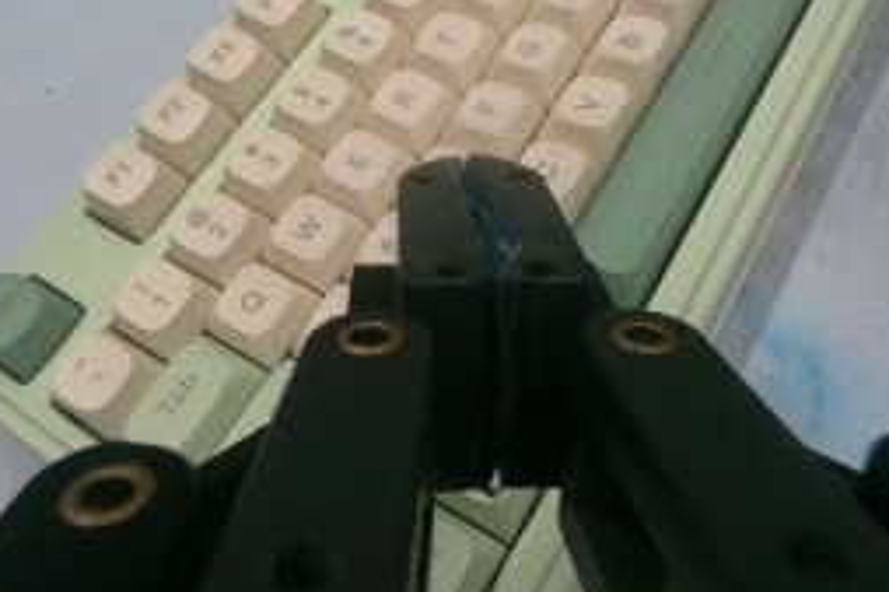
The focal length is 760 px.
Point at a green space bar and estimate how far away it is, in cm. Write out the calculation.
Position in the image: (642, 211)
Opposite edges: (675, 67), (748, 107)
Span in pixels = √((748 - 675)² + (107 - 67)²) = 83 px
True span ≈ 1.7 cm
Distance = focal length · true span / span in pixels = 760 · 1.7 / 83 = 15.6 cm
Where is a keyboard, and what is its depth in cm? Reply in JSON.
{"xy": [586, 15], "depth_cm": 17.2}
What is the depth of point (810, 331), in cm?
15.5
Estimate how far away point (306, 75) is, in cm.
17.4
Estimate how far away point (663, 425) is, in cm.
6.6
